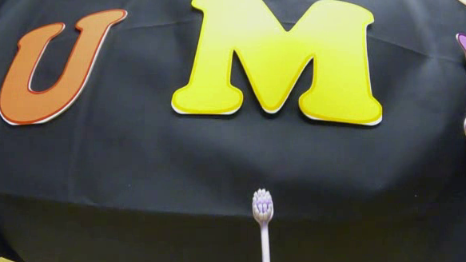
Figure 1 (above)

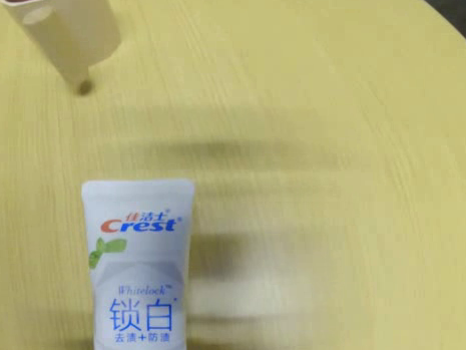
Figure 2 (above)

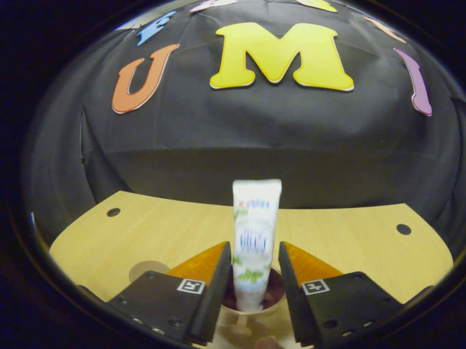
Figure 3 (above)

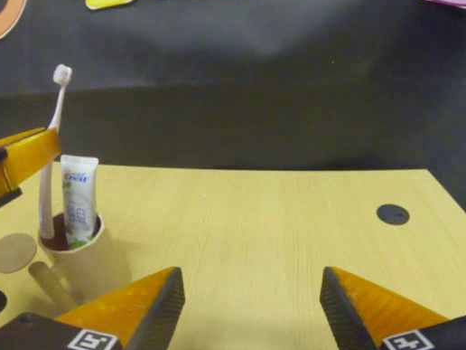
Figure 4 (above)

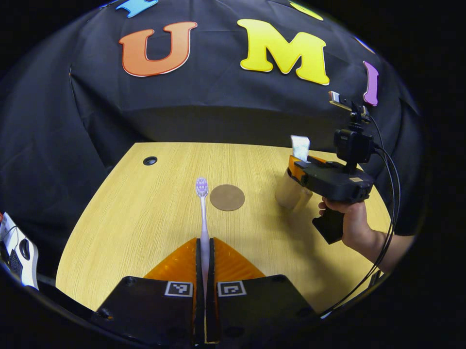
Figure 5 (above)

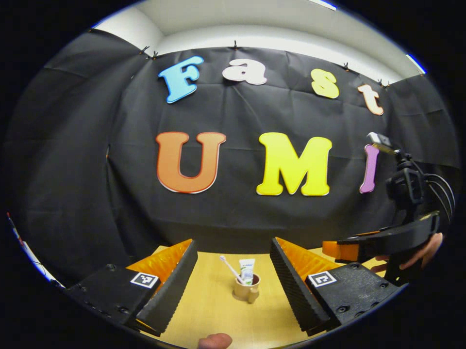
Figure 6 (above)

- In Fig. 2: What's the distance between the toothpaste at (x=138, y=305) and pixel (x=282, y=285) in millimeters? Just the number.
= 140
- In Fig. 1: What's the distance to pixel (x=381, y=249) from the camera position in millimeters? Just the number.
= 377
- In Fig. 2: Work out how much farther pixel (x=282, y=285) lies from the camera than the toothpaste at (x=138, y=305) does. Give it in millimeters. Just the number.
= 117
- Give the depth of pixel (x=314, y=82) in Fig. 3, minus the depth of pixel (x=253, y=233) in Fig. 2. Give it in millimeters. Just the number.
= 66
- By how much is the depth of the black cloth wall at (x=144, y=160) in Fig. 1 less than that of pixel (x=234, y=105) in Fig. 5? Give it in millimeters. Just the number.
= 132
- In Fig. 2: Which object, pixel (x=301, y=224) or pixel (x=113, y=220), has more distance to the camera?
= pixel (x=301, y=224)
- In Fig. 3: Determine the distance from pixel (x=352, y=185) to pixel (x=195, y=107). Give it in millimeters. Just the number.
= 514
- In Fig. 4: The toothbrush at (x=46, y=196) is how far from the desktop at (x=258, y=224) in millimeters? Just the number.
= 282
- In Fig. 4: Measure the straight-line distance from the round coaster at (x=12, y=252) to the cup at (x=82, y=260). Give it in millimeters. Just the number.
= 220
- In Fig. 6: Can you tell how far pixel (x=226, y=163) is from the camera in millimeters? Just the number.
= 659
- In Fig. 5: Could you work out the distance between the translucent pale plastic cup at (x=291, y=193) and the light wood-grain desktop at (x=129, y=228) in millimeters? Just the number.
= 398
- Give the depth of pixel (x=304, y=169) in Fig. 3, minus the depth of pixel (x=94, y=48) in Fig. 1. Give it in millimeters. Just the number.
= -67
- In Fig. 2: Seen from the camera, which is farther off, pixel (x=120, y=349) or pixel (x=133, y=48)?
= pixel (x=133, y=48)
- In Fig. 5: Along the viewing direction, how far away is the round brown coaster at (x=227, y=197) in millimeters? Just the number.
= 398
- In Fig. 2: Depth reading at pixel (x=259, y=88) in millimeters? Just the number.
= 281
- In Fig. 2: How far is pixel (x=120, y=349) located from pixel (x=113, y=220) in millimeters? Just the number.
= 52
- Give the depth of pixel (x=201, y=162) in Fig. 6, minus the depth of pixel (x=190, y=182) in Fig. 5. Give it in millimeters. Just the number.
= 235
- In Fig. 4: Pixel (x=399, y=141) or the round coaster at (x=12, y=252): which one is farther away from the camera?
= pixel (x=399, y=141)
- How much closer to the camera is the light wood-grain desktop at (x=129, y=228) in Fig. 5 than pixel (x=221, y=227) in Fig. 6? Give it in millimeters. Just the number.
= 386
